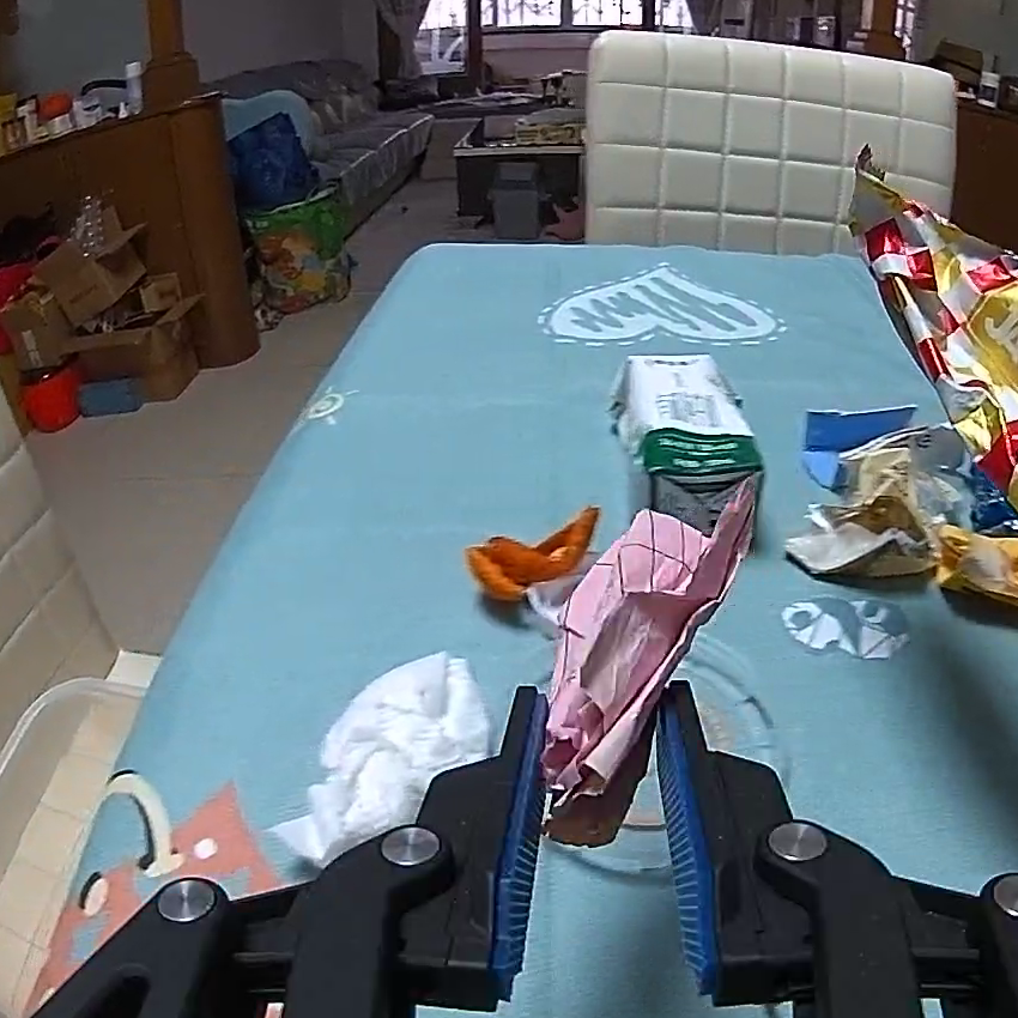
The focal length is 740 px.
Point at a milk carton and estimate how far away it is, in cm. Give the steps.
Pixel: (691, 448)
Opposite edges: (627, 452), (749, 429)
Apparent span = √((749 − 627)² + (452 − 429)²) = 124 px
Physical span ≈ 5.2 cm
Distance = focal length × physical span / apparent span = 740 × 5.2 / 124 = 31.0 cm
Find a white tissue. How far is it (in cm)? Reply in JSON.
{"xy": [418, 723], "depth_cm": 20.2}
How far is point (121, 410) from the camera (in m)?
1.858
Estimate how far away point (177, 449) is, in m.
1.697
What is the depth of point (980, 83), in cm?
175.9
